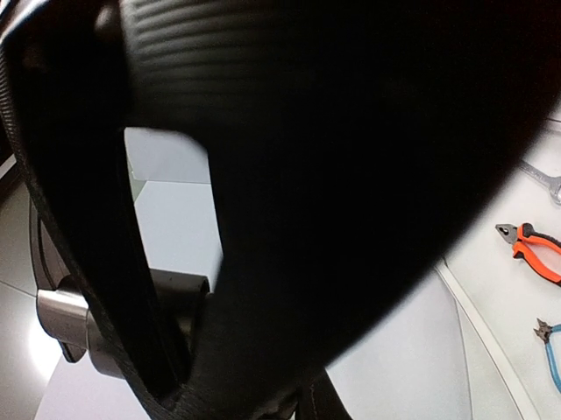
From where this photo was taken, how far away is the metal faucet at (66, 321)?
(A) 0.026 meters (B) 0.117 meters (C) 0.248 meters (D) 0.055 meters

D

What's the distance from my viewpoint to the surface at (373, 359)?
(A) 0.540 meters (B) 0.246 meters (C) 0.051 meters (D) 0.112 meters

A

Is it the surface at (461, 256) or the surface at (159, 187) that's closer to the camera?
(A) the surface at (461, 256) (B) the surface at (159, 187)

A

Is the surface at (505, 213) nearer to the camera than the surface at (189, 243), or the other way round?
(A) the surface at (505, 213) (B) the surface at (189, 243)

A

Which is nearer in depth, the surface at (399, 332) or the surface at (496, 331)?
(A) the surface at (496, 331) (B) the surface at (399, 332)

A

